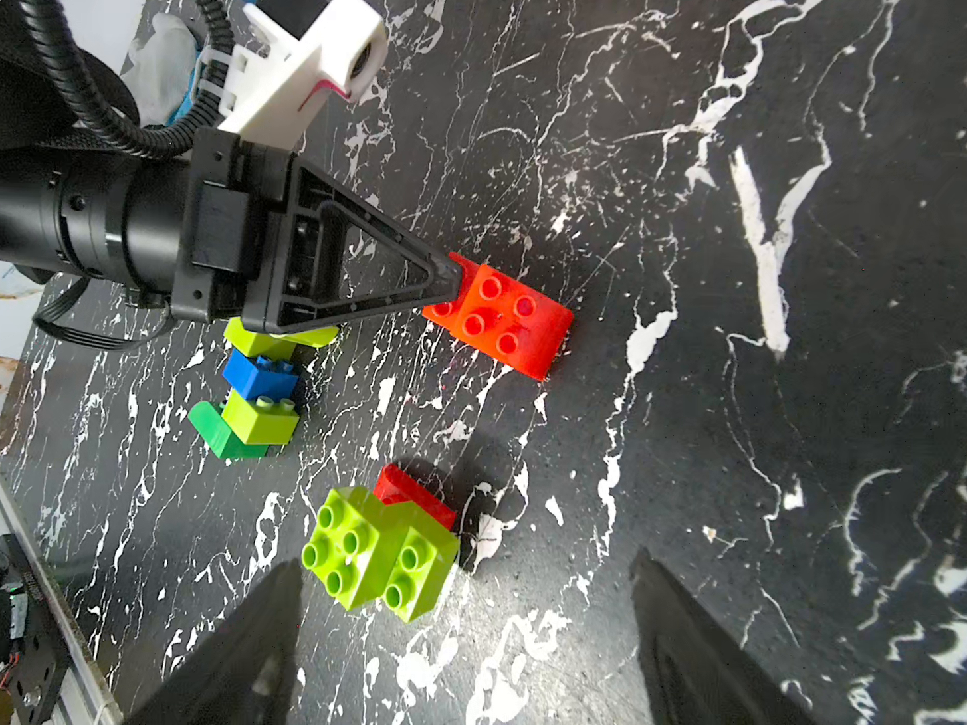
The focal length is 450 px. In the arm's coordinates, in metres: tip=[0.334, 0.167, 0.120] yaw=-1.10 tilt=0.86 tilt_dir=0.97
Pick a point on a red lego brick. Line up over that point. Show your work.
Red lego brick: at (511, 321)
Where the gripper would land: (600, 527)
Offset right in the picture ≈ -0.025 m
Offset up in the picture ≈ 0.079 m
Picture right, in the arm's axes = (cos(yaw), sin(yaw)) = (cos(-1.10), sin(-1.10)) = (0.454, -0.891)
Picture up, in the arm's axes = (-sin(yaw), cos(yaw)) = (0.891, 0.454)
Move = offset right · picture right + offset up · picture up = -0.025 · (0.454, -0.891) + 0.079 · (0.891, 0.454) = (0.059, 0.058) m
New position = tip + move = (0.334, 0.167) + (0.059, 0.058) = (0.393, 0.225) m
Distance to move = √(0.059² + 0.058²) = 0.083 m
Lined up before the move (within 0.02 m)? 0.083 ≥ 0.02, so no
